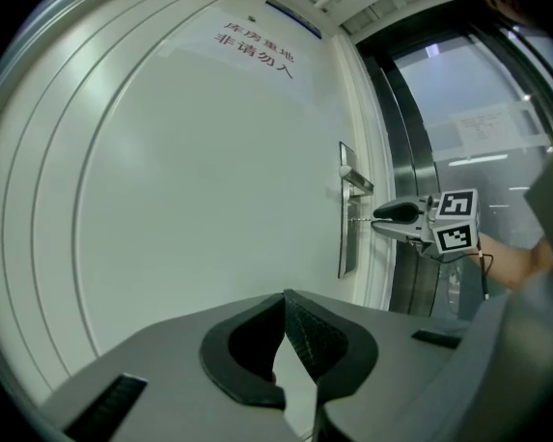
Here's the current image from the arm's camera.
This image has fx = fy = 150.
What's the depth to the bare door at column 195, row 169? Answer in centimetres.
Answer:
15.8
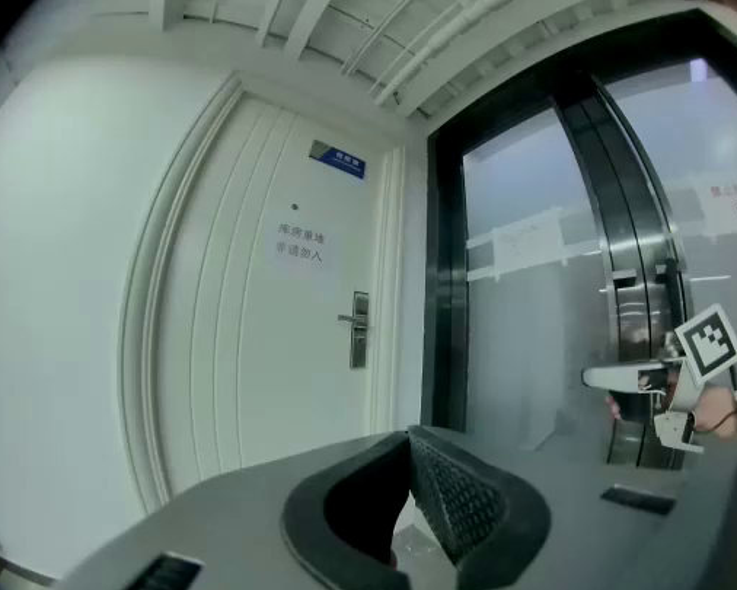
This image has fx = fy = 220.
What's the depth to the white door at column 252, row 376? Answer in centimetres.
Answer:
71.0
